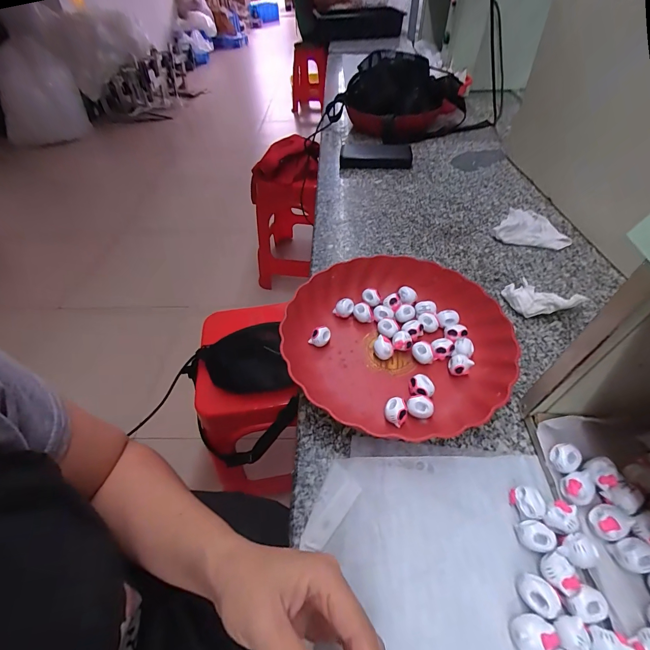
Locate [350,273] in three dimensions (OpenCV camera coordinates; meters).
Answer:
(0.034, -0.068, 0.435)

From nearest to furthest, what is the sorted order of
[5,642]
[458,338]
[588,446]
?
1. [5,642]
2. [588,446]
3. [458,338]

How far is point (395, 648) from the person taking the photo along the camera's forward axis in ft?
0.730

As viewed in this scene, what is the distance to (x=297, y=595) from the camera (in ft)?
0.588

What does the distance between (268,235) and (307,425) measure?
5.707ft

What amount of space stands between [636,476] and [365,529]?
223mm

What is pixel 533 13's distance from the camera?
3.426 feet

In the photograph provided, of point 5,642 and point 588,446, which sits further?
point 588,446

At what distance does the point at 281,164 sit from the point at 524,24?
93.0cm

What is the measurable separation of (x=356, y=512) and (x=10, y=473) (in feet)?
0.772

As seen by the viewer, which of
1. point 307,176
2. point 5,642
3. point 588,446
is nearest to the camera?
point 5,642

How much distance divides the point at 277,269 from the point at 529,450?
1.411m

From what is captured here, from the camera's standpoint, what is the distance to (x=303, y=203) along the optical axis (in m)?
1.334

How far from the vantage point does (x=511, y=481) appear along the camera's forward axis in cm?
28.8

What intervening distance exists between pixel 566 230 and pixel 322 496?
0.585 metres

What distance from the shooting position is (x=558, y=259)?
50.8 cm

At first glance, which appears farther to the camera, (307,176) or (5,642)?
(307,176)

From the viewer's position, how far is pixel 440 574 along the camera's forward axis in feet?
0.821

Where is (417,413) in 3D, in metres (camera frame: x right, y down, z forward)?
(0.091, 0.088, 0.322)

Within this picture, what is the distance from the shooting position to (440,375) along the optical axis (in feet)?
1.205

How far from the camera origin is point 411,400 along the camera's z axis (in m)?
0.328

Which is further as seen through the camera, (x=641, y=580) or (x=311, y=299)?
(x=311, y=299)

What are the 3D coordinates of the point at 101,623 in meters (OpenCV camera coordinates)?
(-0.142, 0.190, 0.208)
